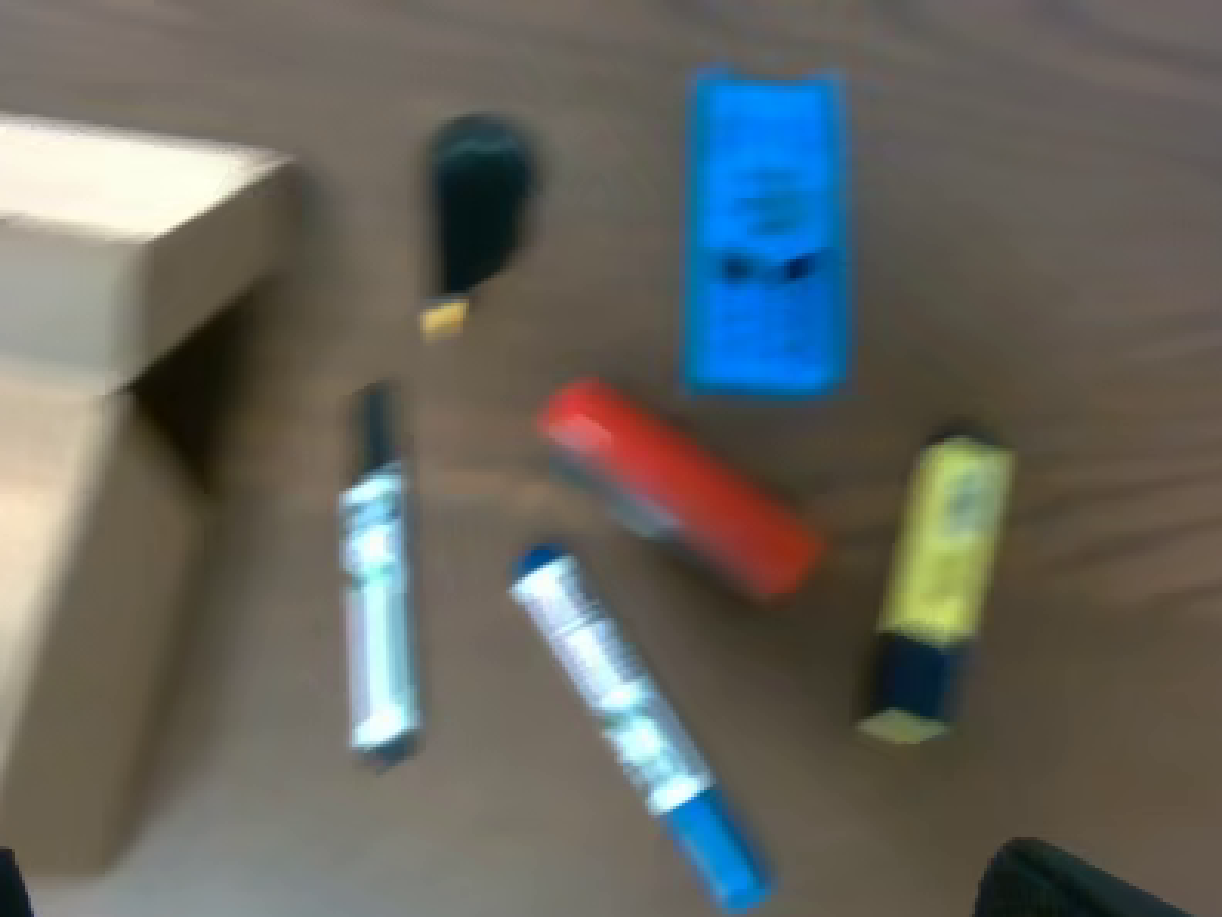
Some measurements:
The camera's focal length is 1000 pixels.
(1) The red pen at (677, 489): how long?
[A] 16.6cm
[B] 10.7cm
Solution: [B]
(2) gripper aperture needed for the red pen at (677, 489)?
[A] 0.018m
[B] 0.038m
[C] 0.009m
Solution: [B]
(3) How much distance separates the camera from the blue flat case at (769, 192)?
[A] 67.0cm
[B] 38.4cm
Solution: [B]
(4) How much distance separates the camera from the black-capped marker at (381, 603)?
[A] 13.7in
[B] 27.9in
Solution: [A]
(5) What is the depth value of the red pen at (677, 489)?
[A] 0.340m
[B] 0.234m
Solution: [A]
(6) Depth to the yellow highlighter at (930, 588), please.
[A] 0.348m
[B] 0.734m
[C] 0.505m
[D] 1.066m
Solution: [A]
